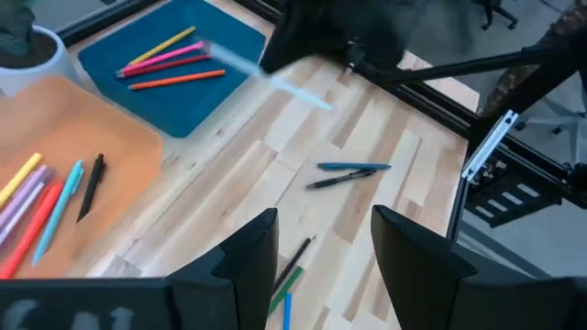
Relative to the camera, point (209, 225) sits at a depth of 41.9 cm.
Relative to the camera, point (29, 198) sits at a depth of 36.7 cm.
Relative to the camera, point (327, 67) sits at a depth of 66.1 cm.
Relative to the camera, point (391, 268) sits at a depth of 8.8 cm.
